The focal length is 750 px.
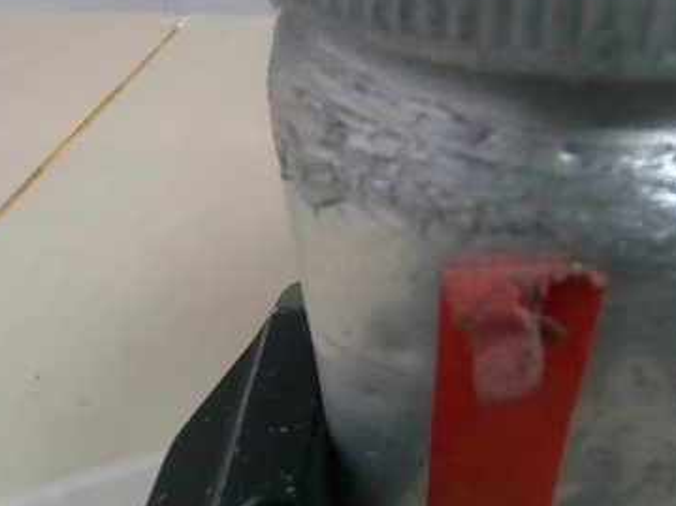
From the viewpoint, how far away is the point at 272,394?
68mm

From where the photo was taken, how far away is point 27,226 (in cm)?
36.8

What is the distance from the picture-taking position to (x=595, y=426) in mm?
53

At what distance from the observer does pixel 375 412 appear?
59mm

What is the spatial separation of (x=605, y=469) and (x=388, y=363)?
0.061 feet

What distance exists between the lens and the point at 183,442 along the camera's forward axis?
0.216ft

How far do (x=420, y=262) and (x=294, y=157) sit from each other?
13 mm

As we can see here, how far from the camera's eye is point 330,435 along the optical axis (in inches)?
2.62

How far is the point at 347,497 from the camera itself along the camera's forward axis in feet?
0.225

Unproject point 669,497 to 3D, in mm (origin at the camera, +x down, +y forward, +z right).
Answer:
(20, 57, 27)

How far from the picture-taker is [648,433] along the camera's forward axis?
0.053 meters

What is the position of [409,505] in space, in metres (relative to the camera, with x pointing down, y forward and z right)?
(0.021, 0.062, 0.006)

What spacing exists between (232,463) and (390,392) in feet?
0.049

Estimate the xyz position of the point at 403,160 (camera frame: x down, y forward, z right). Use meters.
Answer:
(-0.007, 0.054, 0.005)

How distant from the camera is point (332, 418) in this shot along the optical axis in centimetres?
6.5
